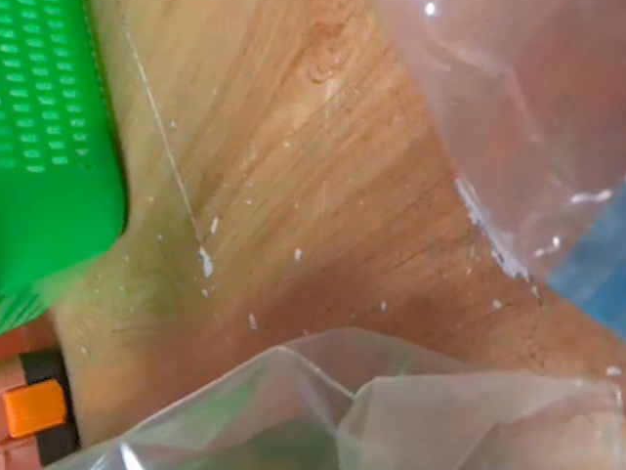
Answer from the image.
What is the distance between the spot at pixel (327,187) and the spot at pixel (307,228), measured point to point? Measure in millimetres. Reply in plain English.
A straight line from the spot at pixel (327,187) to the spot at pixel (307,228) would be 20 mm long.
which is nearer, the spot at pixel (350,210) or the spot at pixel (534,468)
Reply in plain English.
Comparing how far the spot at pixel (350,210) and the spot at pixel (534,468) are from the camera, the nearer is the spot at pixel (534,468).
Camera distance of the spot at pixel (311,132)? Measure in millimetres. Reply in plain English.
From the viewpoint of this photo, the spot at pixel (311,132) is 206 mm away.
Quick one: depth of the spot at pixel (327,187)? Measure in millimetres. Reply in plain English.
As far as I can tell, the spot at pixel (327,187) is 203 mm from the camera.
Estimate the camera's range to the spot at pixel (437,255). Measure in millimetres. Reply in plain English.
From the lens, the spot at pixel (437,255) is about 162 mm away.
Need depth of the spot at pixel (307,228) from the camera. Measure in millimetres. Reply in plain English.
Looking through the camera, the spot at pixel (307,228) is about 217 mm away.
